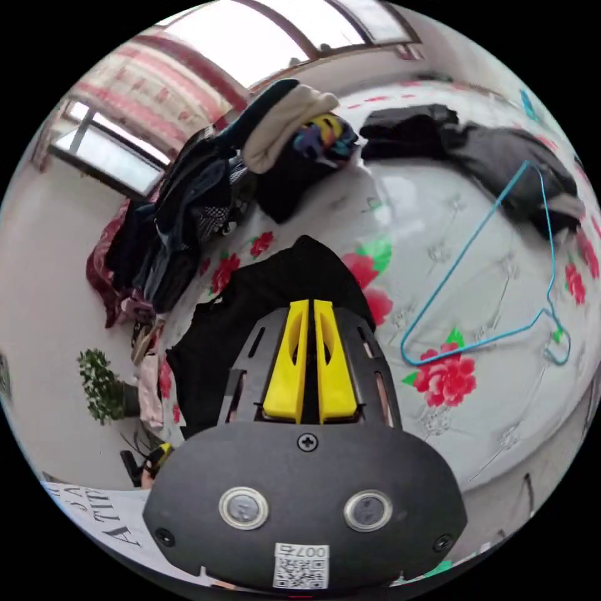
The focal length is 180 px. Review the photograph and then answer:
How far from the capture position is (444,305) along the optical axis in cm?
18.2

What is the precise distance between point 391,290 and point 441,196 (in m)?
0.212

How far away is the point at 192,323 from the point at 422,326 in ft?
1.902

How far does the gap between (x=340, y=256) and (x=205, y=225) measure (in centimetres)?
46.9

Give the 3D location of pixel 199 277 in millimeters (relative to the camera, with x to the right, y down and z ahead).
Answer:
(-393, -114, 604)

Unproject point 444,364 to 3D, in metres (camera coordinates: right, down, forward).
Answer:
(0.170, 0.067, 0.163)

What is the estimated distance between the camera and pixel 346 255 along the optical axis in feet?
0.934

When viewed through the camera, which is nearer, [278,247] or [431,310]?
[431,310]

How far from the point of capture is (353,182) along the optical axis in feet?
1.092

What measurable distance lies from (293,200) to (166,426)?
923 mm

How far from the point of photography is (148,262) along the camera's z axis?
0.559m

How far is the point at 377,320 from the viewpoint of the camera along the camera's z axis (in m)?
0.226

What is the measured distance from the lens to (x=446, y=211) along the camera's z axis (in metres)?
0.205

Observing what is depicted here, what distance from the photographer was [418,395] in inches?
6.63

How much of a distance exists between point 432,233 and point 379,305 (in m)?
0.145

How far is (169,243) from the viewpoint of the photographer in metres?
0.441

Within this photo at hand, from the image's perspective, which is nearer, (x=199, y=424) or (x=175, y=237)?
(x=199, y=424)

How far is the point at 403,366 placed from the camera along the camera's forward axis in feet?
0.622

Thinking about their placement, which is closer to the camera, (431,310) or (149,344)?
(431,310)

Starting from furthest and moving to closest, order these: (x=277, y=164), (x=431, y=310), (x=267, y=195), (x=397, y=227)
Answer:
(x=267, y=195) > (x=277, y=164) > (x=397, y=227) > (x=431, y=310)

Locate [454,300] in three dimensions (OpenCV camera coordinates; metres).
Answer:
(0.196, -0.009, 0.175)

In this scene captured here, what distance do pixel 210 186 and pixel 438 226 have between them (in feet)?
1.703

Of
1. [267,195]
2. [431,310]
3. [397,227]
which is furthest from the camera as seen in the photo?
[267,195]
